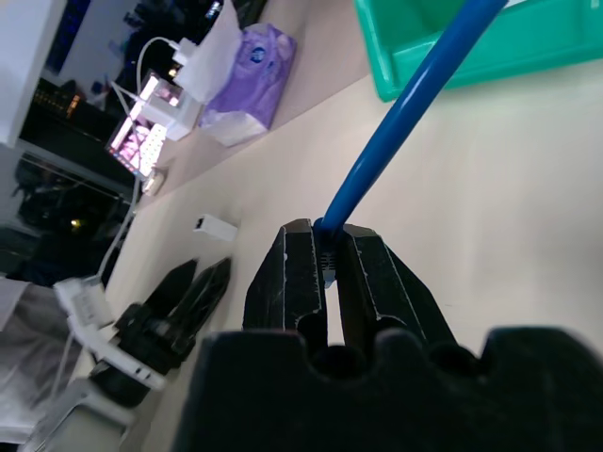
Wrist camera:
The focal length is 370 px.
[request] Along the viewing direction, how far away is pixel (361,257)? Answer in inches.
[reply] 3.2 inches
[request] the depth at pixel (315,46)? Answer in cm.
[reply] 37.5 centimetres
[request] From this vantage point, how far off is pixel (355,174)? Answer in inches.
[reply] 3.3 inches
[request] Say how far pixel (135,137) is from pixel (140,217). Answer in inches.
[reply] 16.6 inches
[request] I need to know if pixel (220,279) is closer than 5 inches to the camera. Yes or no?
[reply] No
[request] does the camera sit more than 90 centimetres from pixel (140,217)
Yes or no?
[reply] No
